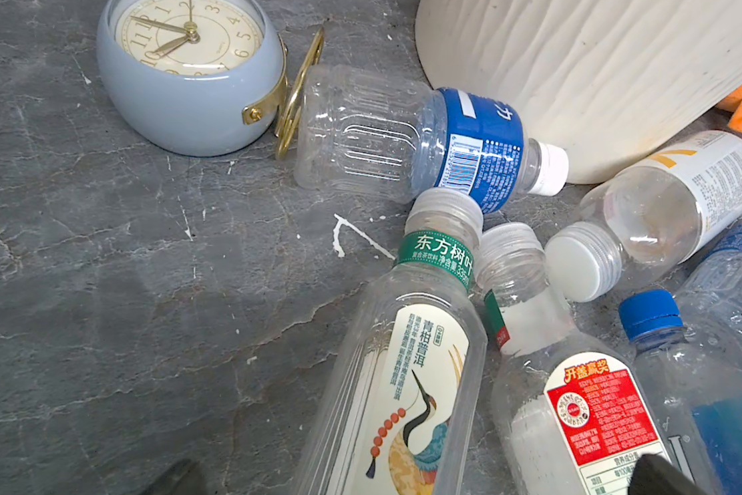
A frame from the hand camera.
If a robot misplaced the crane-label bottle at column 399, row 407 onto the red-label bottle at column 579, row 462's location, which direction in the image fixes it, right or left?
left
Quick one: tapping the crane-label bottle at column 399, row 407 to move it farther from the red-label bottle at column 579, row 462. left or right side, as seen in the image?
right
